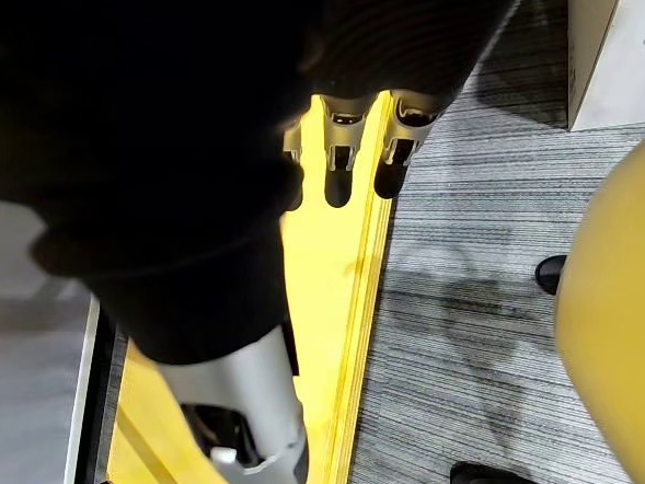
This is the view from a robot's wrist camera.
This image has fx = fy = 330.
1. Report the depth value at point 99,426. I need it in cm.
roughly 88.6 centimetres
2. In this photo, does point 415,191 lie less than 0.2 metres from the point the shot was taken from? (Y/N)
N
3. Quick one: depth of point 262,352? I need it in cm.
roughly 7.3 centimetres
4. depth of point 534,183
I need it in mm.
roughly 501 millimetres
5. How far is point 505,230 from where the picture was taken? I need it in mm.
roughly 513 millimetres
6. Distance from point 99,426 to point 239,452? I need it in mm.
roughly 1107 millimetres
